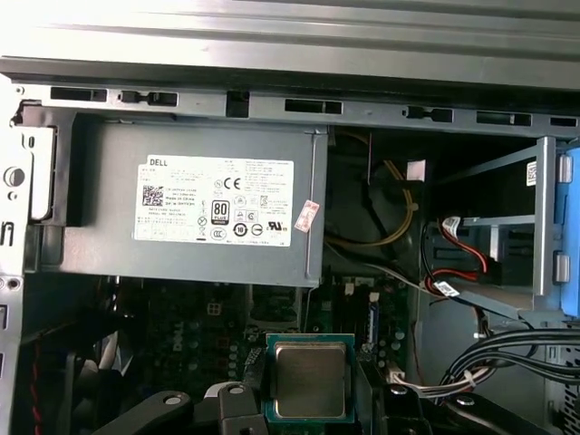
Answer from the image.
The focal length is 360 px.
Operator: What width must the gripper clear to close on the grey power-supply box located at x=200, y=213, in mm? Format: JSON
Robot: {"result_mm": 78}
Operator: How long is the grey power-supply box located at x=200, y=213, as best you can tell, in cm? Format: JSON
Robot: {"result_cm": 11.9}
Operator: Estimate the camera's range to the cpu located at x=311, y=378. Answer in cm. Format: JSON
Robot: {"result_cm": 15.0}
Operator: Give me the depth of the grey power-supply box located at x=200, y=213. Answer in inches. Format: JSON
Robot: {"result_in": 7.0}
